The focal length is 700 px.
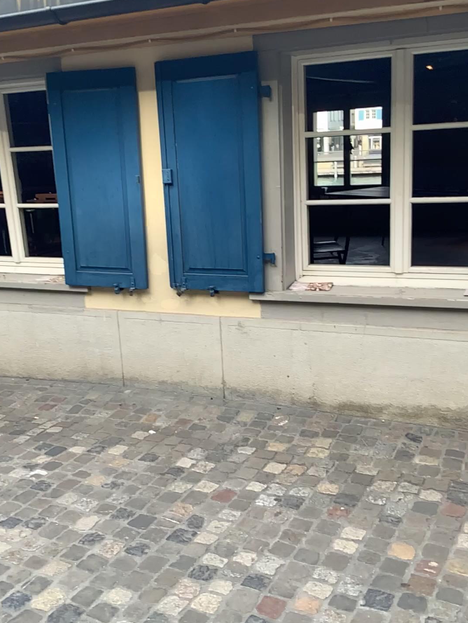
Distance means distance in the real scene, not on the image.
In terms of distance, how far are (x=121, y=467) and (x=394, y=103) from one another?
2269 mm

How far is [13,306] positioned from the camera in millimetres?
4561

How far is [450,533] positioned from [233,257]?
1.81 metres

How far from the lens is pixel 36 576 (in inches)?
99.2

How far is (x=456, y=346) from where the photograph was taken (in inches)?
137

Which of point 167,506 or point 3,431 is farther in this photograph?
point 3,431

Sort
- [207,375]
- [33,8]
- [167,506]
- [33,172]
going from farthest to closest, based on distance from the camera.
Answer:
[33,172], [207,375], [33,8], [167,506]

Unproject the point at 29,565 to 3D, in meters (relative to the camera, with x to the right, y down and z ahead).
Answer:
(-0.75, 0.94, 2.58)

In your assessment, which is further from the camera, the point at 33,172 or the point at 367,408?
the point at 33,172

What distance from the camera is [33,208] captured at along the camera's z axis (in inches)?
181

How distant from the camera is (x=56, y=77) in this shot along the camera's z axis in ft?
13.0

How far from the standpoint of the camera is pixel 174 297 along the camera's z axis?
4022 mm

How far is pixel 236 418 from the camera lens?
12.4 ft

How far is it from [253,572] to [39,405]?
6.83 ft

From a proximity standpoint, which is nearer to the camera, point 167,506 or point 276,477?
point 167,506

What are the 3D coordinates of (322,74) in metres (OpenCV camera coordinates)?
(0.46, -1.23, 3.61)

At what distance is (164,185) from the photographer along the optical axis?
387 cm

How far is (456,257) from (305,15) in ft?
4.75

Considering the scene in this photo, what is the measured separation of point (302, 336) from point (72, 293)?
1.49 meters

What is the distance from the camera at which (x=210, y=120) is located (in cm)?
367

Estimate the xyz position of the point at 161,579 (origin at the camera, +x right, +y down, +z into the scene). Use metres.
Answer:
(-0.26, 0.95, 2.47)

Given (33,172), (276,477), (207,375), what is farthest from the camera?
(33,172)

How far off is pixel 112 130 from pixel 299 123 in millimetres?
1076
